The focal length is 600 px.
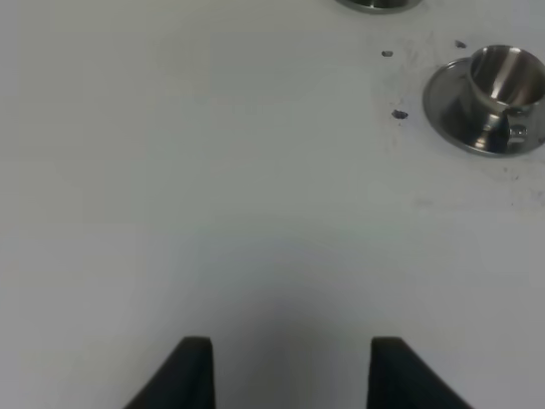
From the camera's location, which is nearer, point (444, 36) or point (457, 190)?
point (457, 190)

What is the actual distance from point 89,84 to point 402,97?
0.234 metres

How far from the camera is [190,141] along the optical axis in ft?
1.407

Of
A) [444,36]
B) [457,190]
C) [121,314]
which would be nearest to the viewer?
[121,314]

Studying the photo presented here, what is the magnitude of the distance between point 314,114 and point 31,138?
0.656 feet

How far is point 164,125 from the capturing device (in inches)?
17.12

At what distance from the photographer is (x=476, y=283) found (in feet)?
1.252

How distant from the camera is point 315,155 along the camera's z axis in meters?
0.428

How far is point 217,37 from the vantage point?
484mm

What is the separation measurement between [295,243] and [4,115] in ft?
0.740

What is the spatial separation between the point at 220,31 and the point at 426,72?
16.6cm

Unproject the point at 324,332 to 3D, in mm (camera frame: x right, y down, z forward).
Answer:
(31, 77, 360)

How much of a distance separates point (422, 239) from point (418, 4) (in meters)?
0.228

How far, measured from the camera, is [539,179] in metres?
0.425

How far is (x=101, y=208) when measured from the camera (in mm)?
396

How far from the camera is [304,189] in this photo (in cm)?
41.3

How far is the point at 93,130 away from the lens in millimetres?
429

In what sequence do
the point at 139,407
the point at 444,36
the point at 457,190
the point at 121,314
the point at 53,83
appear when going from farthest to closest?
the point at 444,36
the point at 53,83
the point at 457,190
the point at 121,314
the point at 139,407

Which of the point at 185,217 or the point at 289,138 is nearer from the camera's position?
the point at 185,217

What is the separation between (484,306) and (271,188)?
0.512 ft

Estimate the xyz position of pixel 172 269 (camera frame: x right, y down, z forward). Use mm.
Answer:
(-62, 41, 376)

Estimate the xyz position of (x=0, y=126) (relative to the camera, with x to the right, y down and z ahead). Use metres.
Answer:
(-0.189, -0.054, 0.426)

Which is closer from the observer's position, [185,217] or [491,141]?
[185,217]
